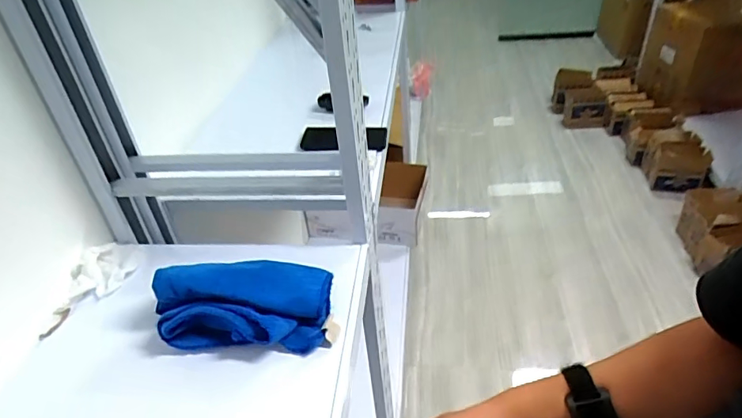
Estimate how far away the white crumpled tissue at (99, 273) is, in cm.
69.3
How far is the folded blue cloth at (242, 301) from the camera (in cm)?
60.2
